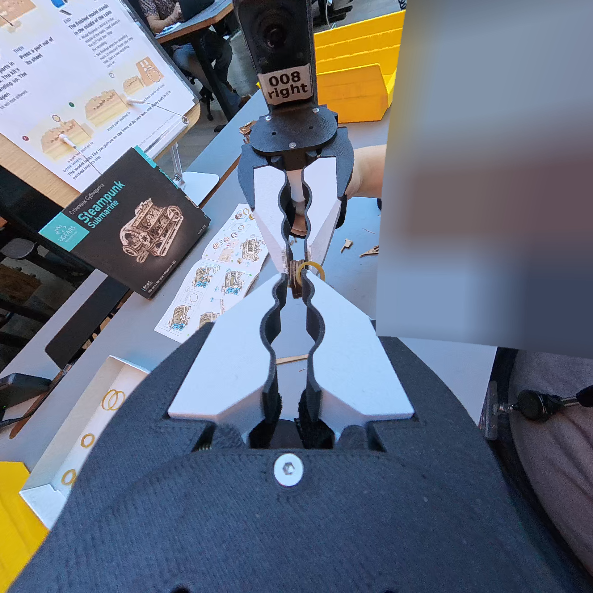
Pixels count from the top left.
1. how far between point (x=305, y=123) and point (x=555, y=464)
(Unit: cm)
39.7
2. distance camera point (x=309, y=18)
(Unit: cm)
15.0
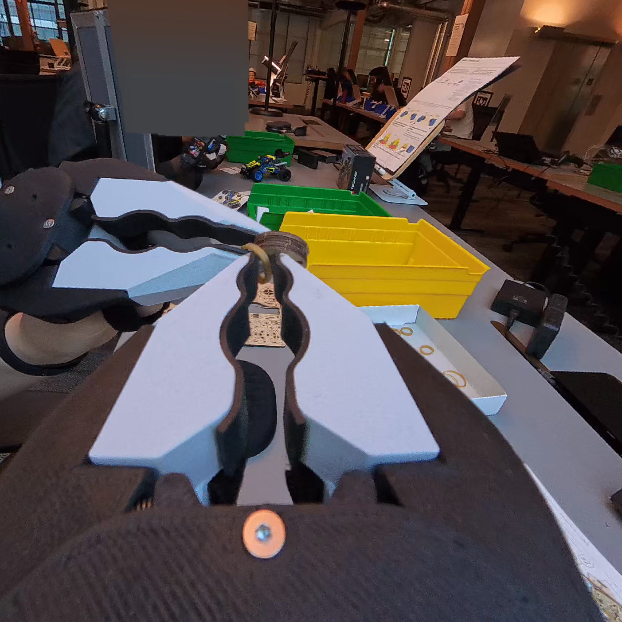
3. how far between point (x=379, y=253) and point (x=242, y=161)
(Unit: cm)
95.9
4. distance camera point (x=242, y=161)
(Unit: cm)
142.8
